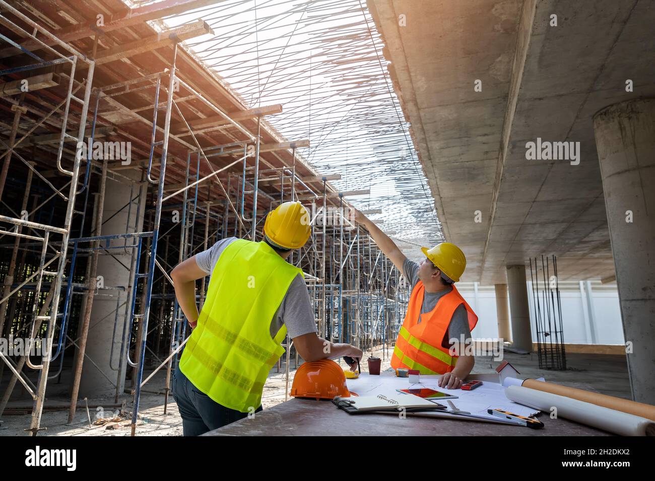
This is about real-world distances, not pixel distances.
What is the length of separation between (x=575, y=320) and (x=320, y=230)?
35.2 meters

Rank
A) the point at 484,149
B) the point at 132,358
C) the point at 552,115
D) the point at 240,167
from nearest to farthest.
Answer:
the point at 552,115 < the point at 484,149 < the point at 240,167 < the point at 132,358

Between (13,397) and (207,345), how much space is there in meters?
11.3

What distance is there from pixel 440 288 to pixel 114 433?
622 centimetres

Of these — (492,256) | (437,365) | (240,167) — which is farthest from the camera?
(492,256)

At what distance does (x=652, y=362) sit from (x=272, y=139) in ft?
28.8

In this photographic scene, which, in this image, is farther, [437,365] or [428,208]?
[428,208]

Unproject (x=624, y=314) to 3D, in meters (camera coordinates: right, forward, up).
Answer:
(4.38, 5.81, -1.10)

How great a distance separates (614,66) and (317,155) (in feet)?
24.4

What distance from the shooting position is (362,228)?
19.3 metres

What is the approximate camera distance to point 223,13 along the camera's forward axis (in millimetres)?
6422

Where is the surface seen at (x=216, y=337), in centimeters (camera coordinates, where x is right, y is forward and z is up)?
(-64, 226, -56)

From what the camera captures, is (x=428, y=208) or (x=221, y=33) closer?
(x=221, y=33)

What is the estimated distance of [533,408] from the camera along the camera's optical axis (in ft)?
6.83

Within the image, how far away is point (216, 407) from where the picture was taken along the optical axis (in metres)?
2.19

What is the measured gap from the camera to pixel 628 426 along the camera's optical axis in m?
1.49

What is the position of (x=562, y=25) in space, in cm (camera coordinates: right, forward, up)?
(268, 450, 246)

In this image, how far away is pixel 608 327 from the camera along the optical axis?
39.2 m

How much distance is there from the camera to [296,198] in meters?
13.1

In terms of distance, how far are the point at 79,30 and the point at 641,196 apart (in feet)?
29.9

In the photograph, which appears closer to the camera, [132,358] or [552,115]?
[552,115]

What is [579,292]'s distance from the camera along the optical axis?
1597 inches

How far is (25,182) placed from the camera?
11.9 meters
